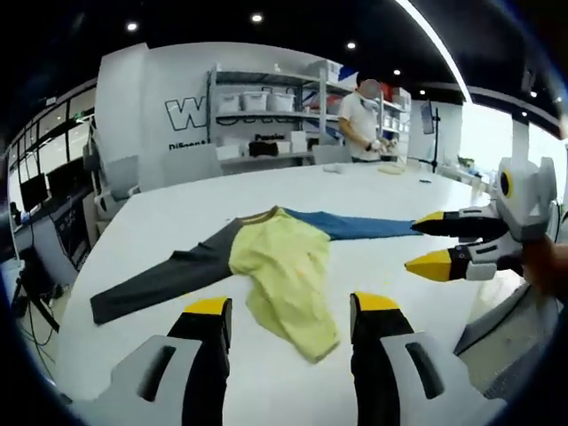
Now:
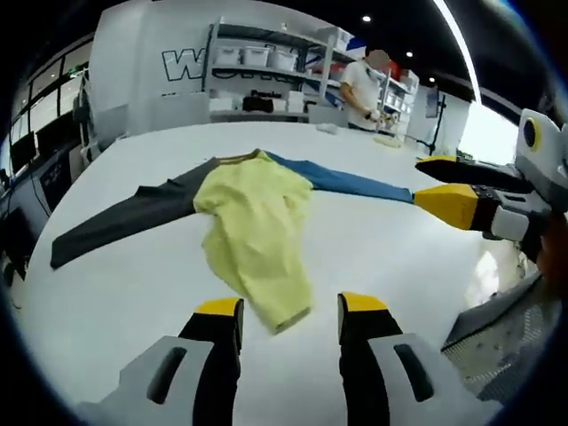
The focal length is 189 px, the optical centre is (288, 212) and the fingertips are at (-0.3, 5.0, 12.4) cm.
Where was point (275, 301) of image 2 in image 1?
[312, 340]
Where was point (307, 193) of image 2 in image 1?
[326, 246]
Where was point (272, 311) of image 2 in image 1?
[310, 348]
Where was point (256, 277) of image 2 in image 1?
[295, 324]
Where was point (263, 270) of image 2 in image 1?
[299, 318]
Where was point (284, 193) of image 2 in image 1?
[307, 249]
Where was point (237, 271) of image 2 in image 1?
[279, 321]
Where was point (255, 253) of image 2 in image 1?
[292, 306]
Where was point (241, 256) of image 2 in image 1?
[281, 309]
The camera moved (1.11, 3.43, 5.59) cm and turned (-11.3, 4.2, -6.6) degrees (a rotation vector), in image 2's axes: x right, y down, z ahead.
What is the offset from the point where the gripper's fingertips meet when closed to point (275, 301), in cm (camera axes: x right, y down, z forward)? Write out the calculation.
In image 1: (312, 340)
Lens distortion: too large to triangulate
Estimated depth ≈ 17.1 cm
Right of the camera ≈ -1.3 cm
Down from the camera ≈ 8.7 cm
From the fingertips = (right, down, depth) − fingertips = (-1.3, 8.7, 17.1) − (-0.3, 5.0, 12.4) = (-1.0, 3.7, 4.7) cm
Between the fingers? no
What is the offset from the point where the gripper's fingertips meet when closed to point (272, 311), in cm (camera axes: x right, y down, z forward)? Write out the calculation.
In image 1: (310, 348)
Lens distortion: too large to triangulate
Estimated depth ≈ 16.0 cm
Right of the camera ≈ -1.5 cm
Down from the camera ≈ 9.3 cm
From the fingertips = (right, down, depth) − fingertips = (-1.5, 9.3, 16.0) − (-0.3, 5.0, 12.4) = (-1.2, 4.3, 3.6) cm
Between the fingers? no
